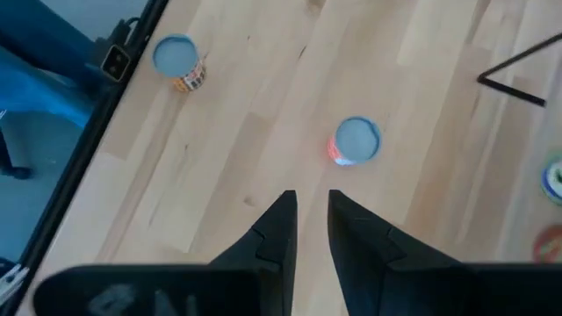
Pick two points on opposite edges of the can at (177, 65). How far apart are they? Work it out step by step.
True span ≈ 5.8 cm
Edges: (167, 76), (196, 47)
Span in the image = √((196 - 167)² + (76 - 47)²) = 41 px
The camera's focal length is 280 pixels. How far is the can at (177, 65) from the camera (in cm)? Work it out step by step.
Depth = focal length × true span / span in the image = 280 × 5.8 / 41 = 39.6 cm
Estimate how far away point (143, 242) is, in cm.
41.2
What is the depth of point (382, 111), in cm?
44.5
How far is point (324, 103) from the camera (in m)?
0.44
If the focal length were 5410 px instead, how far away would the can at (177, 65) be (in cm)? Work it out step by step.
Depth = focal length × true span / span in the image = 5410 × 5.8 / 41 = 765.3 cm
